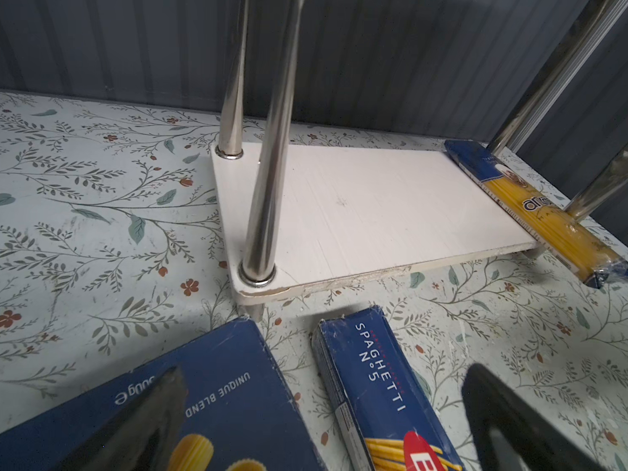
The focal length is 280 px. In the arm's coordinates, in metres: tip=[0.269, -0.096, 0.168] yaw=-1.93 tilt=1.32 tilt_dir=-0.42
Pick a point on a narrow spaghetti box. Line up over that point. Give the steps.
Narrow spaghetti box: pixel (392, 431)
Going straight down, the gripper lands at: (282, 450)
Gap right in the picture ~ 0.081 m
Gap up in the picture ~ 0.019 m
Picture right, in the arm's axes = (cos(yaw), sin(yaw)) = (cos(-1.93), sin(-1.93)) = (-0.352, -0.936)
Picture up, in the arm's axes = (-sin(yaw), cos(yaw)) = (0.936, -0.352)
Move = gap right * picture right + gap up * picture up = 0.081 * (-0.352, -0.936) + 0.019 * (0.936, -0.352) = (-0.011, -0.083) m
Target = tip + move = (0.269, -0.096) + (-0.011, -0.083) = (0.258, -0.179) m
Length of the move = sqrt((-0.011)**2 + (-0.083)**2) = 0.084 m
Lined up already (within 0.02 m)? 0.084 >= 0.02, so no
